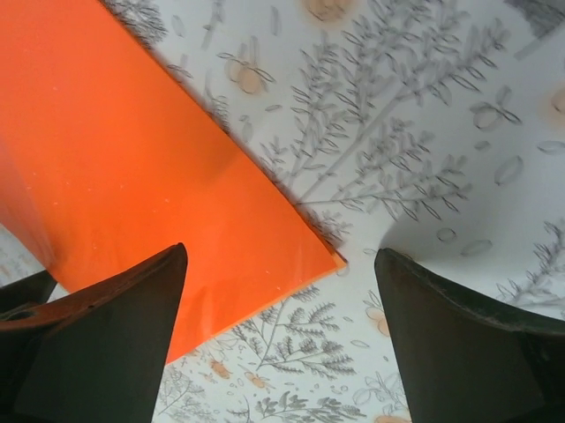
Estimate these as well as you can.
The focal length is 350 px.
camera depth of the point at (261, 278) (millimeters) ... 194
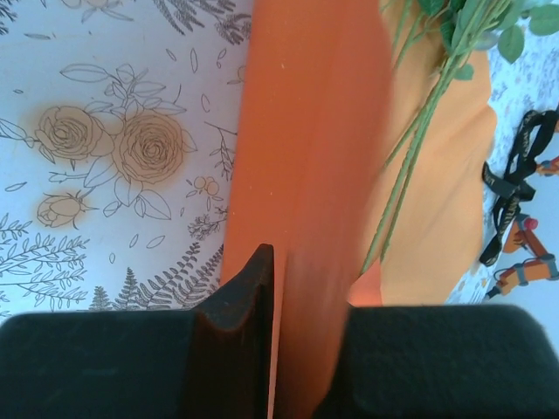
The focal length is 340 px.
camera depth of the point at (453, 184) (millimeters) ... 464
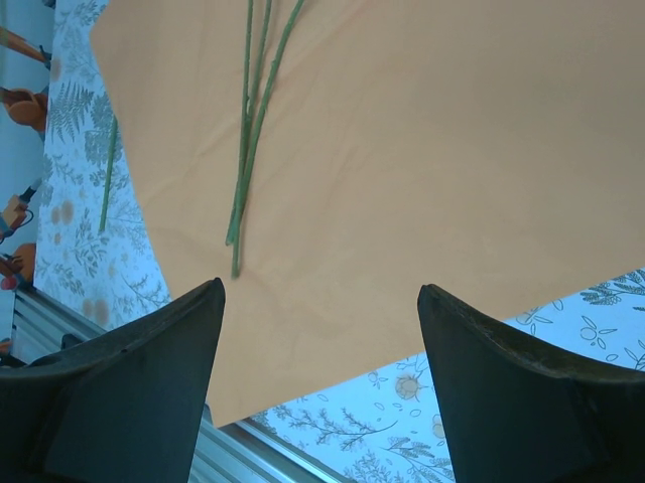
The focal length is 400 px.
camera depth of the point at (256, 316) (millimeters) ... 399
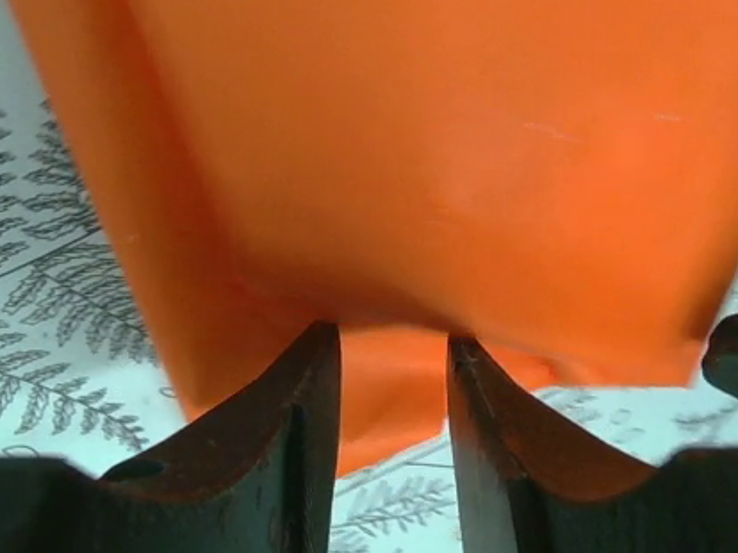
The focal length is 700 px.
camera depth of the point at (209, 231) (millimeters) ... 136
